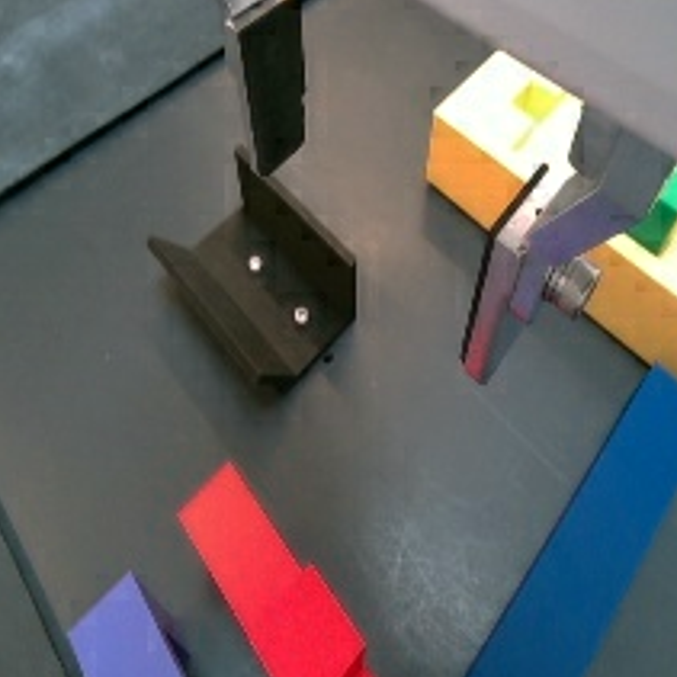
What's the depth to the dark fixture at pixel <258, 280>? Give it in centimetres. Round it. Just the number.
37
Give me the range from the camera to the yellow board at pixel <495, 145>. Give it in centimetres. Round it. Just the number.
36
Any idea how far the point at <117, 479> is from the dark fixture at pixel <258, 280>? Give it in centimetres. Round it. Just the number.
14
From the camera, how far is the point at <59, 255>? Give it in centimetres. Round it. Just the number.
39
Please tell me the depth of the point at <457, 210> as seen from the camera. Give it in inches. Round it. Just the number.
16
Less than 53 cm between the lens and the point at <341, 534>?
Yep.
